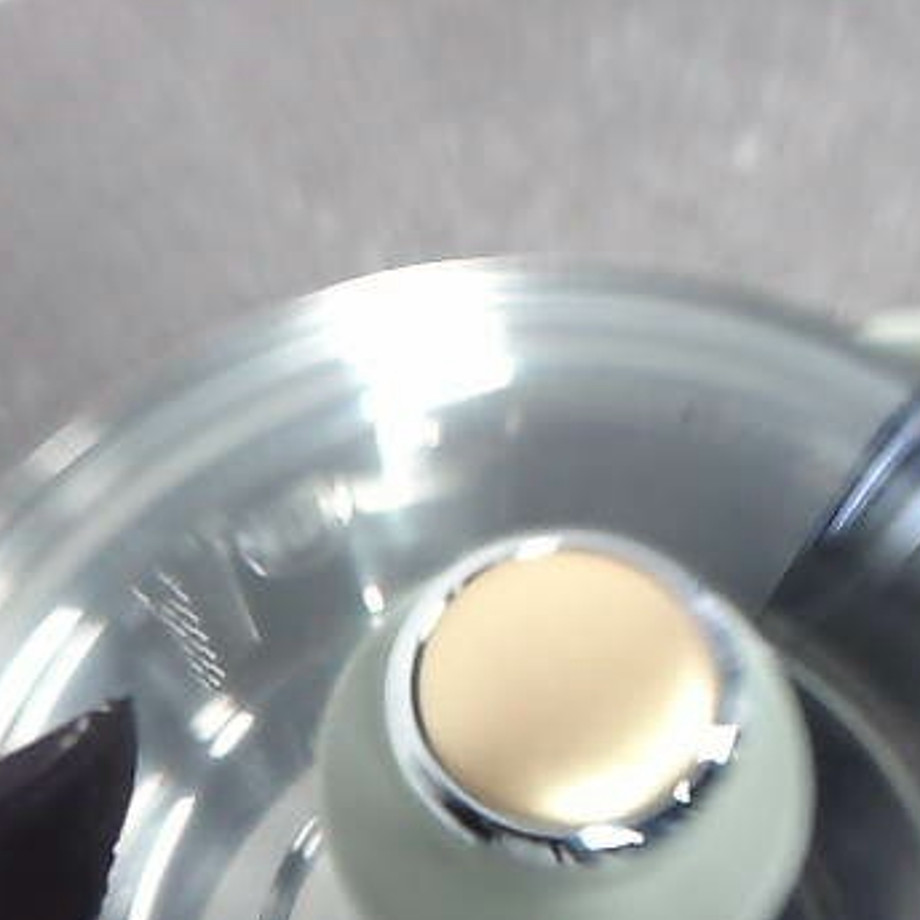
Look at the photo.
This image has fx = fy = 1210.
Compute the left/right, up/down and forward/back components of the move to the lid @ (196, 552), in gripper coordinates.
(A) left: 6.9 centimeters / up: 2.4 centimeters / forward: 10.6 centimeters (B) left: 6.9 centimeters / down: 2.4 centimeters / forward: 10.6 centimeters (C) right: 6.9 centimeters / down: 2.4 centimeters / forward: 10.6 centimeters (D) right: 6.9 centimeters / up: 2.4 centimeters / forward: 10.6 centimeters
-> B
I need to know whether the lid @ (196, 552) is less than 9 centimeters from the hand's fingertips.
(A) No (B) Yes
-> A
